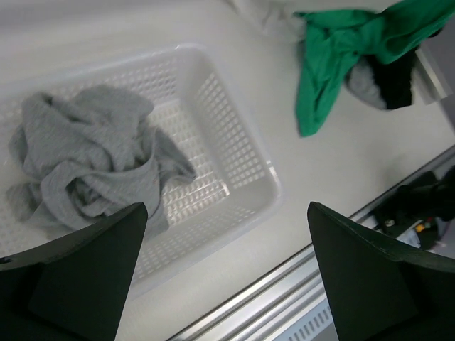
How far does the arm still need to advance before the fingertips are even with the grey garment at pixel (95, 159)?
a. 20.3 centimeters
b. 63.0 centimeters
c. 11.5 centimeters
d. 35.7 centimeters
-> c. 11.5 centimeters
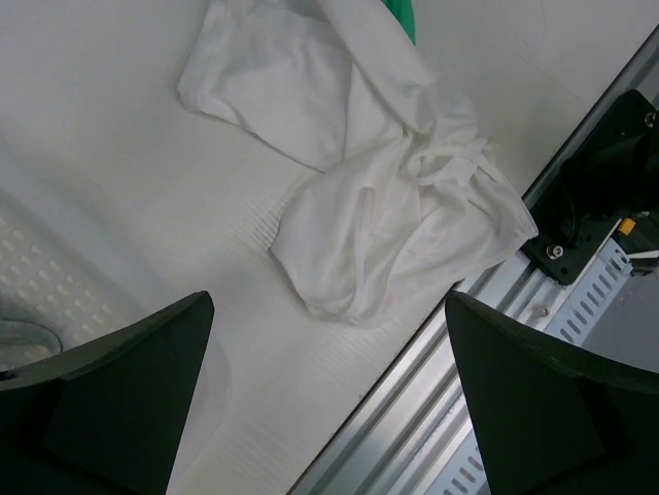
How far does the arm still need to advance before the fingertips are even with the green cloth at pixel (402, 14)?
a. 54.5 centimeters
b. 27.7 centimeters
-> b. 27.7 centimeters
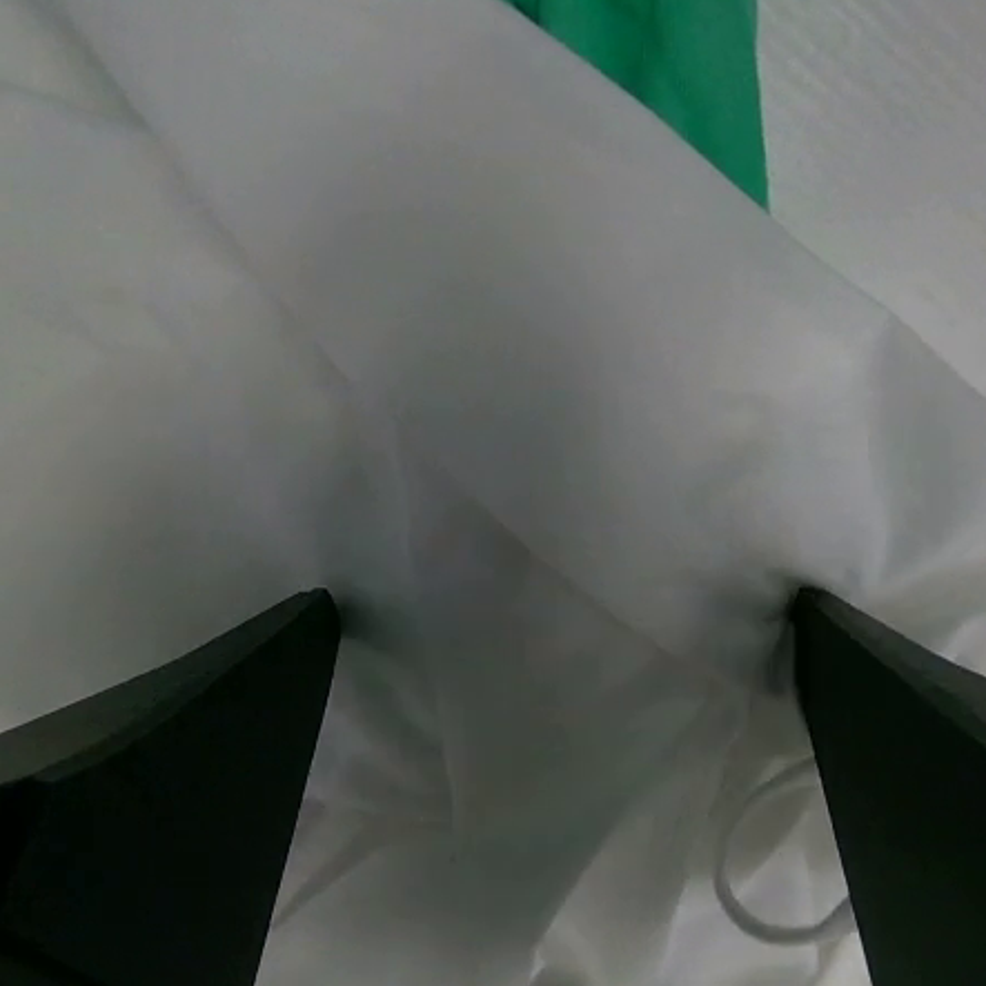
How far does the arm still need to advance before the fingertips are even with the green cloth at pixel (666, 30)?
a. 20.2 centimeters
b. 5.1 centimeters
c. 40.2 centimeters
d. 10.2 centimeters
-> b. 5.1 centimeters
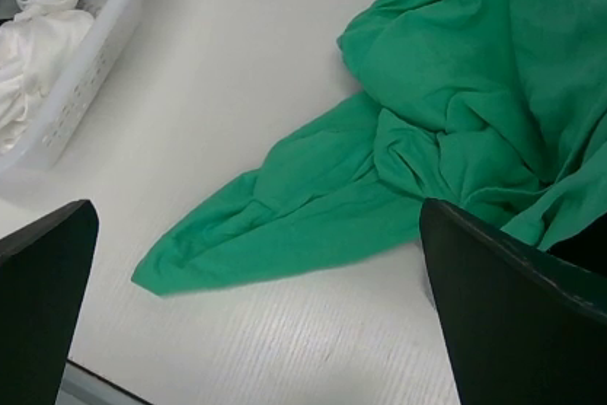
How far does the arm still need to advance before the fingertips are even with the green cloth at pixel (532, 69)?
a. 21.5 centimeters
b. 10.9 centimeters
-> a. 21.5 centimeters
